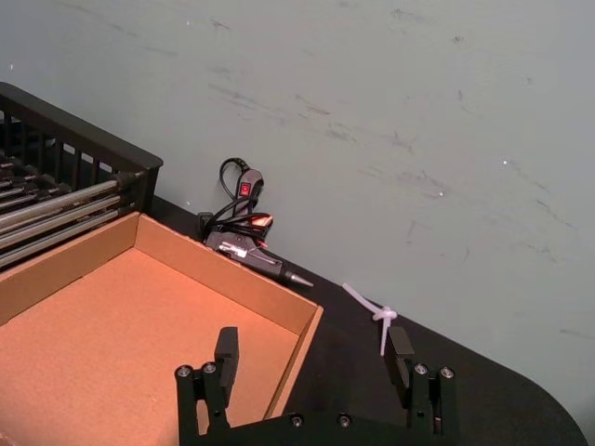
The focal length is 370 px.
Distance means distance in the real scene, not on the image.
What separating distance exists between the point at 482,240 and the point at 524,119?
4.75 inches

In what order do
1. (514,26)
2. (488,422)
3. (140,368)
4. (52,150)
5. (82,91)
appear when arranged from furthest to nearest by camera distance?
(82,91) > (52,150) > (488,422) > (514,26) > (140,368)

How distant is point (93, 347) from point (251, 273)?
0.450 ft

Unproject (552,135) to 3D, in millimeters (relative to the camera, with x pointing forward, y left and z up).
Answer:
(321, -224, 83)

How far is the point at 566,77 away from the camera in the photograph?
304mm

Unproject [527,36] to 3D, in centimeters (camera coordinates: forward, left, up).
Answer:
(30.1, -18.9, 15.9)

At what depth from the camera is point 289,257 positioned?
44.8cm

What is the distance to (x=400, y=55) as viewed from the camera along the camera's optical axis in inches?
13.10

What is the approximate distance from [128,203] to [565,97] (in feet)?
1.308

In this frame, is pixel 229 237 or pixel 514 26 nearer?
pixel 514 26

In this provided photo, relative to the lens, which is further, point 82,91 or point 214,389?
point 82,91

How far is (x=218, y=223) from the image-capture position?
1.273 ft

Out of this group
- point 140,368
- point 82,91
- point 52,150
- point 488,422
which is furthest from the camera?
point 82,91

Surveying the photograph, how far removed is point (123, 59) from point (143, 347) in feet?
1.102

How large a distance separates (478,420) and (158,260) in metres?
0.338

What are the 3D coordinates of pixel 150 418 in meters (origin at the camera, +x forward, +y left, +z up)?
(0.232, 0.096, -0.122)

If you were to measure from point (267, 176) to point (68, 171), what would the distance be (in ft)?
0.693

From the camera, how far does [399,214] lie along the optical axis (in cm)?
38.7

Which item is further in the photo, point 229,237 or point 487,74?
point 229,237

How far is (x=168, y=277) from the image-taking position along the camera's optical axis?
35.0 cm

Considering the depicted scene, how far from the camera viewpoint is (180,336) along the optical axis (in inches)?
11.63

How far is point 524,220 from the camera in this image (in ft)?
1.160

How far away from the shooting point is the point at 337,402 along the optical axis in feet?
0.966
